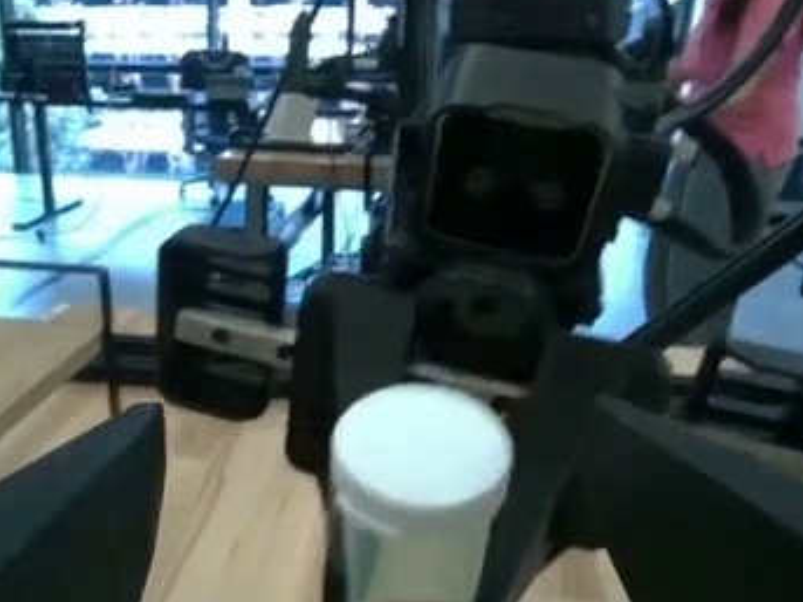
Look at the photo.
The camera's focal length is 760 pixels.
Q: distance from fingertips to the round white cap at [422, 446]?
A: 0.8 centimeters
